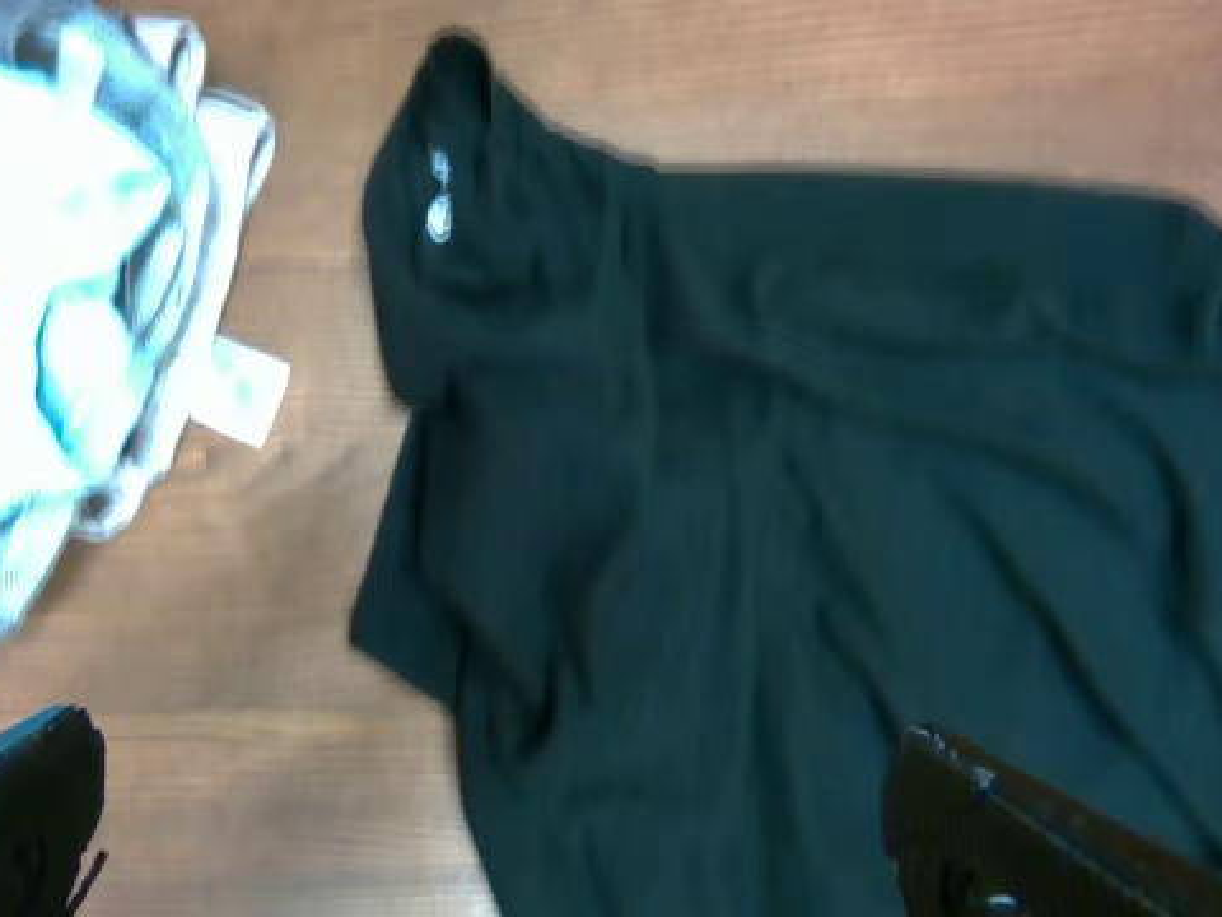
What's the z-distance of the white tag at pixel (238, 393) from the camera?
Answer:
38.4 centimeters
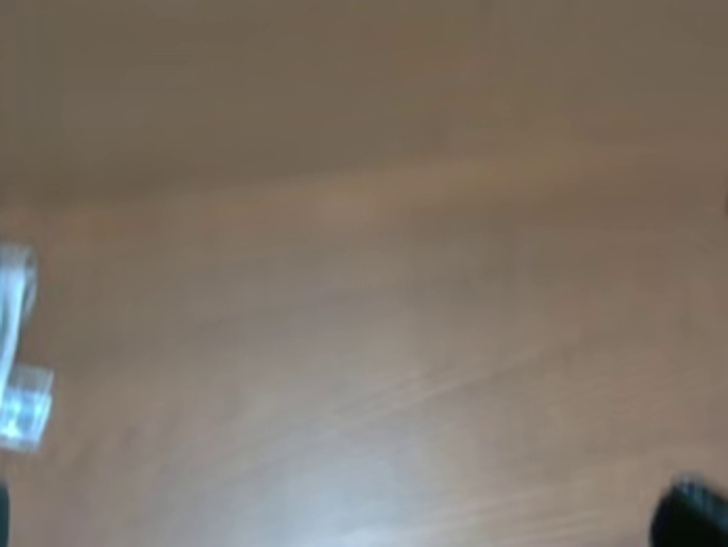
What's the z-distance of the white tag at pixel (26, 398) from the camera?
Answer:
53.5 centimeters
